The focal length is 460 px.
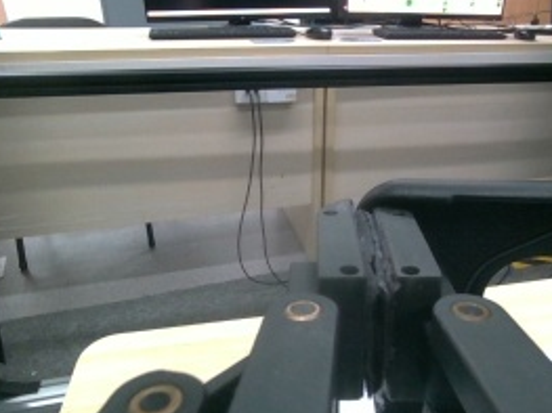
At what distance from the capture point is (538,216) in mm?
105

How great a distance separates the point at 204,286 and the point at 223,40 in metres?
0.772

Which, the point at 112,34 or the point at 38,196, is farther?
the point at 112,34

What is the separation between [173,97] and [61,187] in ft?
1.286

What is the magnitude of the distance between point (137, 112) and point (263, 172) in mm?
394

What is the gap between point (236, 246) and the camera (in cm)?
173.2

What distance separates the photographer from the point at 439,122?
4.902 ft

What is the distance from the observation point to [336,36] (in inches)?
57.78

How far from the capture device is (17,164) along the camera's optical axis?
1248 mm

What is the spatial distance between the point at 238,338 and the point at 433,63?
0.875 metres

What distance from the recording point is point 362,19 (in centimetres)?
162.8

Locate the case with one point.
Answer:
[544,204]

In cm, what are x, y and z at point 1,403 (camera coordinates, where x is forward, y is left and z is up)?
(115.0, 66.0, -47.7)

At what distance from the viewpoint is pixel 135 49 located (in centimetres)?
117.8

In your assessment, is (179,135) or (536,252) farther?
(179,135)

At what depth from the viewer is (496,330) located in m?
0.062

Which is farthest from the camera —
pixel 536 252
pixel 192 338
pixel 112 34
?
pixel 112 34

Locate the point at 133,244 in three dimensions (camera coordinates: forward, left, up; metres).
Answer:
(1.770, 0.533, -0.143)
